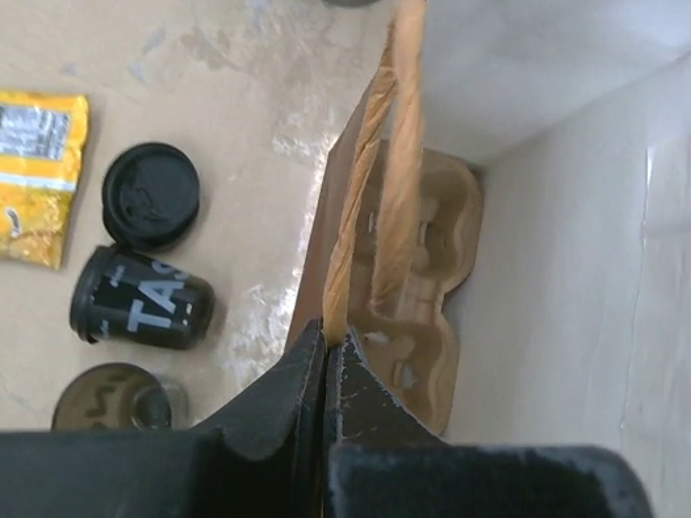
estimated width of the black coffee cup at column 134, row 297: 69 millimetres
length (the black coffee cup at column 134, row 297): 108 millimetres
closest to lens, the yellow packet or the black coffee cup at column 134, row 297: the black coffee cup
